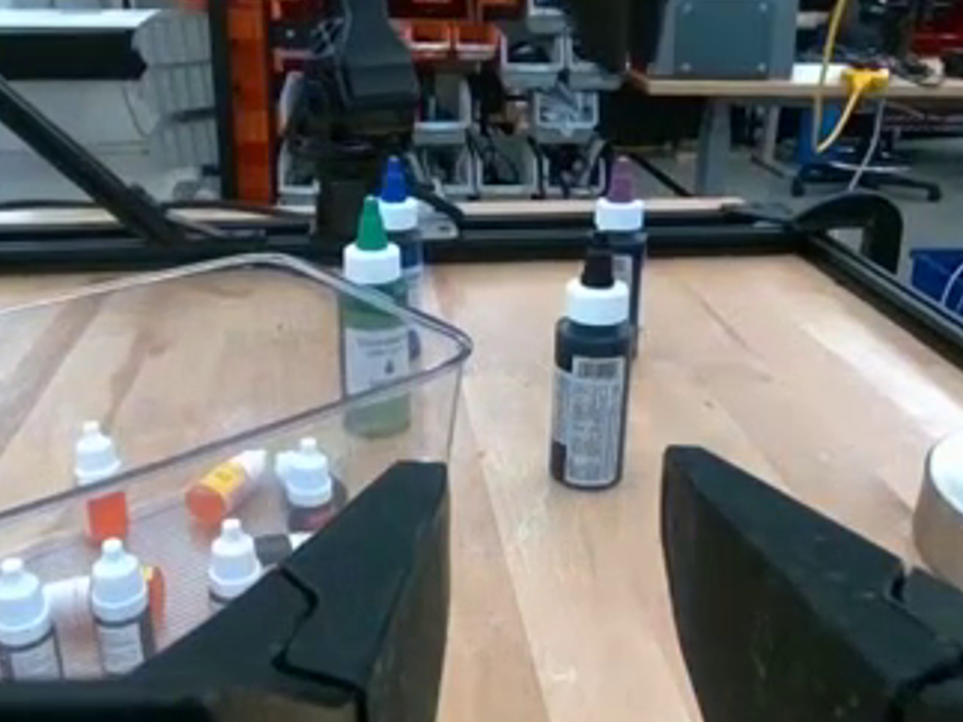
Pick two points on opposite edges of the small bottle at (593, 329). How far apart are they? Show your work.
Actual size ≈ 11.3 cm
Edge pixels: (586, 488), (598, 237)
Apparent size = √((598 - 586)² + (488 - 237)²) = 251 px
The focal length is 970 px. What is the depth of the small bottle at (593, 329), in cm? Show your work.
Depth = focal length × actual size / apparent size = 970 × 11.3 / 251 = 43.7 cm
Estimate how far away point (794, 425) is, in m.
0.51
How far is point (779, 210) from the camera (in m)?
0.80
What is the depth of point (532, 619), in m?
0.36
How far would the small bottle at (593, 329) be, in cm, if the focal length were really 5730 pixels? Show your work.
Depth = focal length × actual size / apparent size = 5730 × 11.3 / 251 = 258.0 cm
